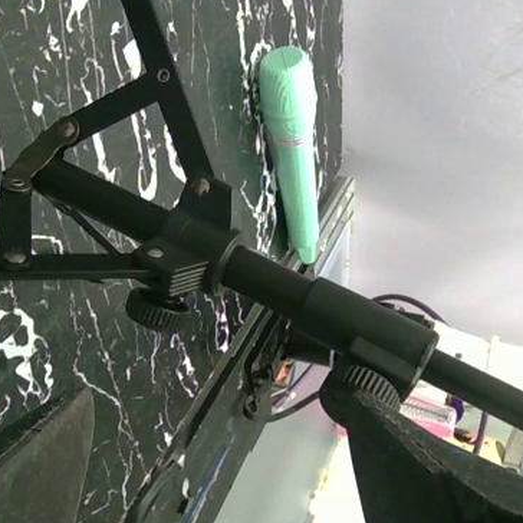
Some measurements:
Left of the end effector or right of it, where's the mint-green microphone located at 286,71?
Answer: right
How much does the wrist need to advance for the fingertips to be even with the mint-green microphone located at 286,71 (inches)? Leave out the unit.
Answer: 13.4
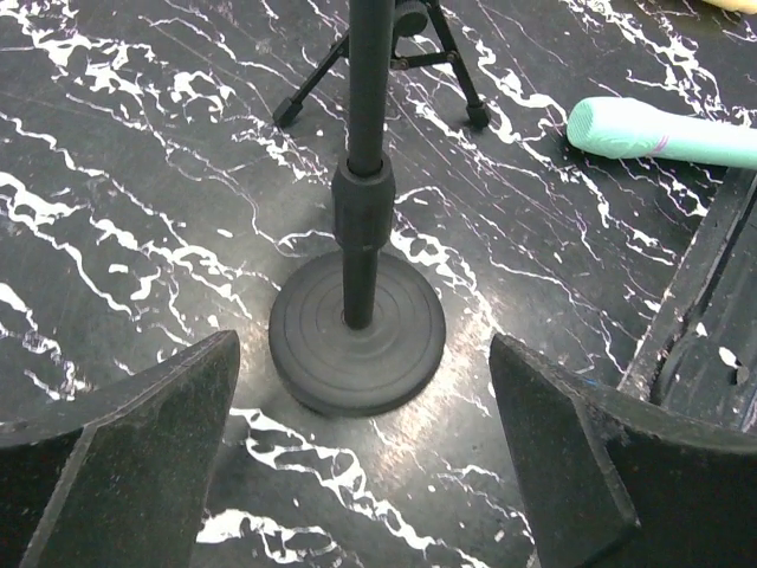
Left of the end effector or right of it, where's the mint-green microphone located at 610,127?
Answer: right
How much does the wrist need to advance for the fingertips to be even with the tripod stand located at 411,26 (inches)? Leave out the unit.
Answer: 8.6
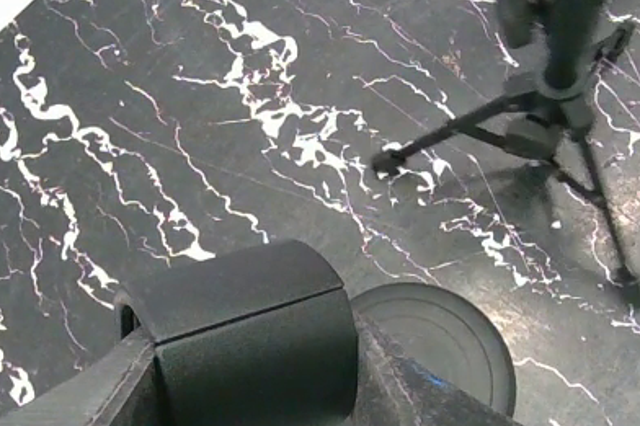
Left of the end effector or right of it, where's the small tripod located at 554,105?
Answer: right
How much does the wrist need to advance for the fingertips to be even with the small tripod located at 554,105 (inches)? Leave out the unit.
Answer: 5.7
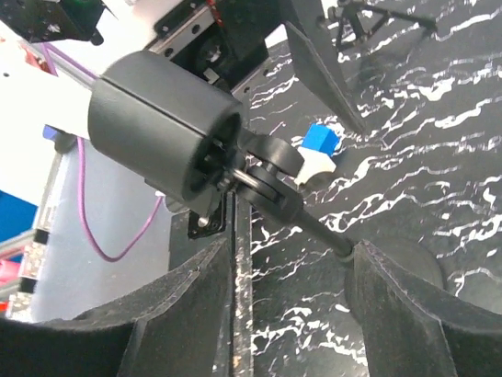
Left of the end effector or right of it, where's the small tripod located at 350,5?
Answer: right
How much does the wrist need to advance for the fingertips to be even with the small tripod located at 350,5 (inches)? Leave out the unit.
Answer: 17.1
